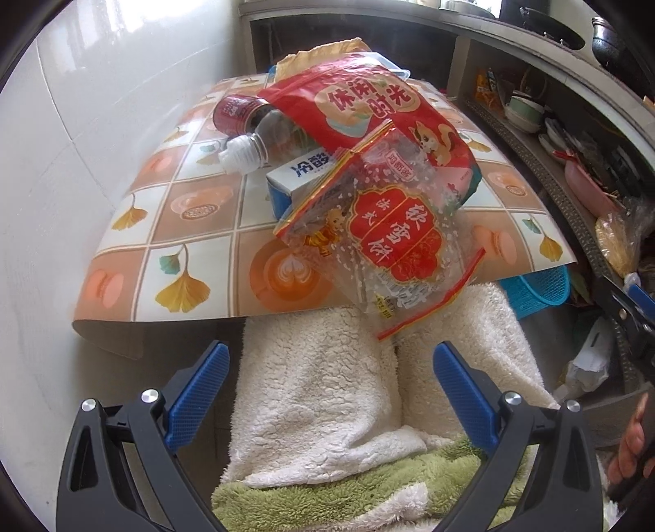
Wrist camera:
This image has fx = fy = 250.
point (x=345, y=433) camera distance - 0.14 meters.
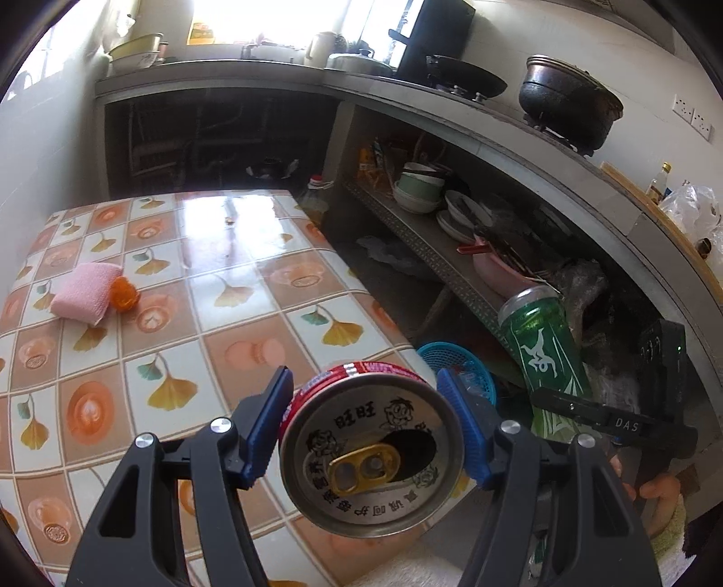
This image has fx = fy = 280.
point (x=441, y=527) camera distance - 0.18 meters.
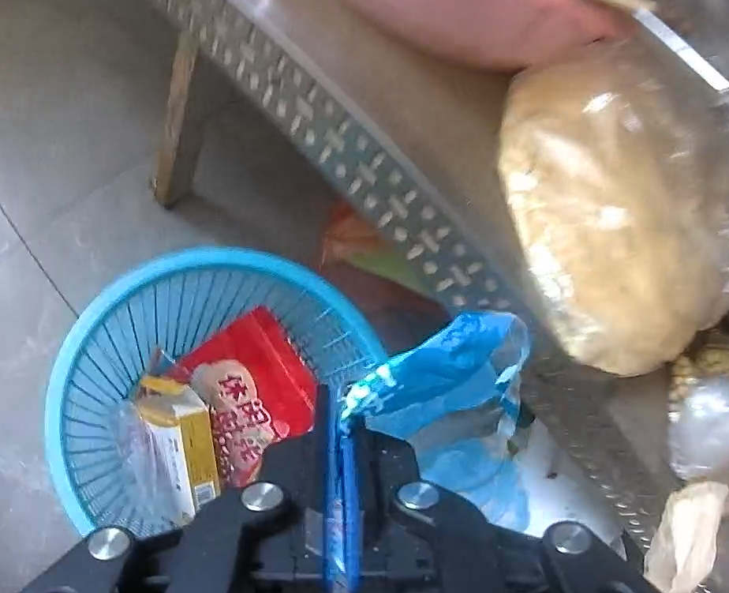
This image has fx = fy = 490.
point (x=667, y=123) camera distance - 0.19 meters.
